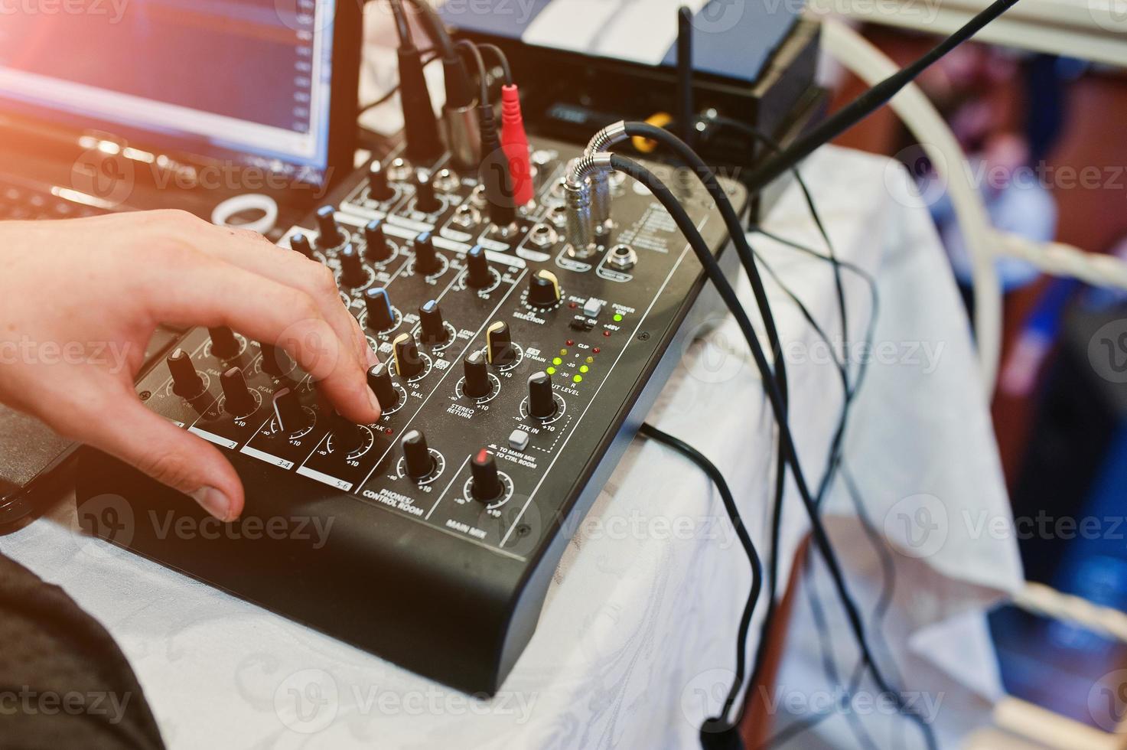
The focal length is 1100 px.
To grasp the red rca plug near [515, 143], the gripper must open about 0.010 m.
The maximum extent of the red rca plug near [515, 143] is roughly 0.046 m.
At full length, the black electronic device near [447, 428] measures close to 0.216 m.
